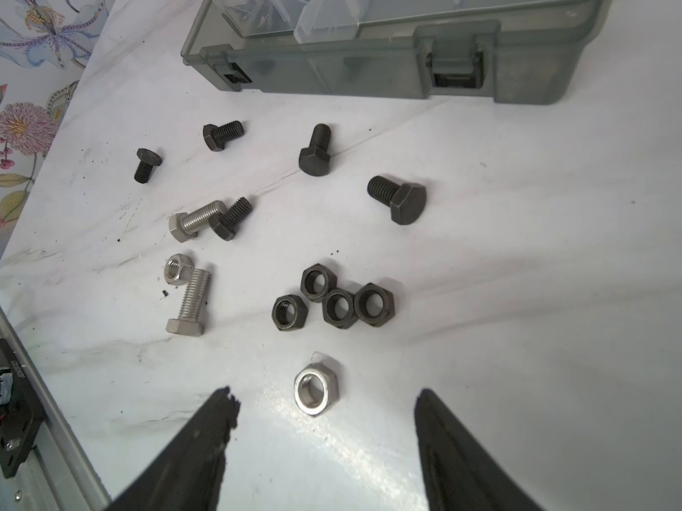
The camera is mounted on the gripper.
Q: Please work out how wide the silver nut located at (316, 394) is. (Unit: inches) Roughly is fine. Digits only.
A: 1
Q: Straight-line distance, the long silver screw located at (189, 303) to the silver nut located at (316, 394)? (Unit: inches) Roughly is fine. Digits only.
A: 5
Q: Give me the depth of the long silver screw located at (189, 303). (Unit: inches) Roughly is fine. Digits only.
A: 9
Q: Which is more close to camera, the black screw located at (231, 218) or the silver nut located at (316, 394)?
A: silver nut
